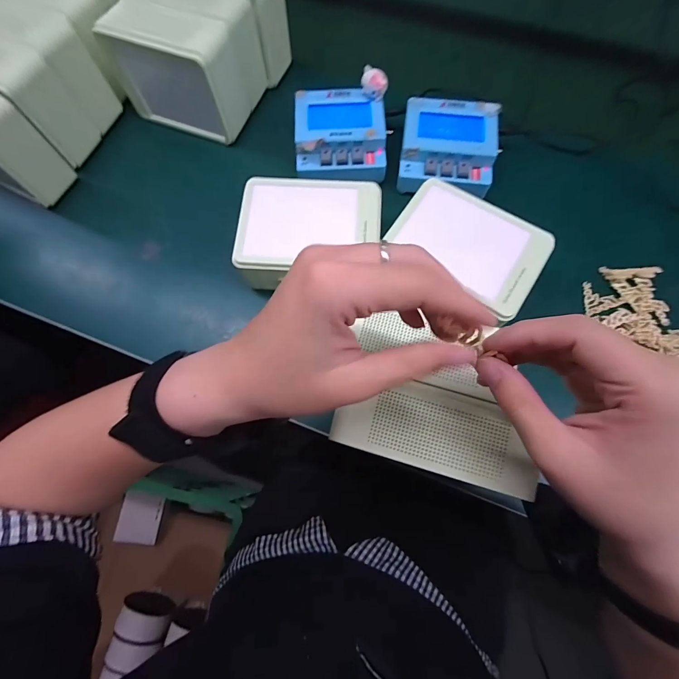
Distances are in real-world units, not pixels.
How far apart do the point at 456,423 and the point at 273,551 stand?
0.295 metres

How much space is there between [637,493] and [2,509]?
0.325 metres

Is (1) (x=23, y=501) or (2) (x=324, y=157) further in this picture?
(2) (x=324, y=157)

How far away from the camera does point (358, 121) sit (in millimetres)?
388

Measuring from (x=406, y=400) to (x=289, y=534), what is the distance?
10.86 inches

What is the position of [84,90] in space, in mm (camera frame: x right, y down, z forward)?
(-300, -293, 403)

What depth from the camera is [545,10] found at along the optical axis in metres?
0.499

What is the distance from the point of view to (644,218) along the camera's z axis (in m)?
0.376

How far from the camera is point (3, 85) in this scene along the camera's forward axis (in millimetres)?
335

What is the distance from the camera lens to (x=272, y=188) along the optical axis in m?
0.359

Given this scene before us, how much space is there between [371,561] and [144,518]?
65.0 cm

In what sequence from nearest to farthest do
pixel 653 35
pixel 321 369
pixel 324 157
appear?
pixel 321 369, pixel 324 157, pixel 653 35

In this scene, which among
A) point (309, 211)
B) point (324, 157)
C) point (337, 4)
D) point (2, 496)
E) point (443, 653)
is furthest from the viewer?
point (337, 4)

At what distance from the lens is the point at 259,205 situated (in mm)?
349

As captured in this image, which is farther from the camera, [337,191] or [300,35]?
[300,35]

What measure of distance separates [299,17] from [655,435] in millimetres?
748

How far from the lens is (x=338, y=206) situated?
34.9cm

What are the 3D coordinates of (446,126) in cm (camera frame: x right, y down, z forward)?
(11.9, -23.6, 38.0)

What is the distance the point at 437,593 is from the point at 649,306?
0.368m

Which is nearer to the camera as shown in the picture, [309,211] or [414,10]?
[309,211]

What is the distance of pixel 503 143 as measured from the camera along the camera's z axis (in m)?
0.442

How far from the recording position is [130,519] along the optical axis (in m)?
0.771

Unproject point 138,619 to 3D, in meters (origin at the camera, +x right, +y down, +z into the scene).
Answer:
(-0.381, 0.532, 0.651)
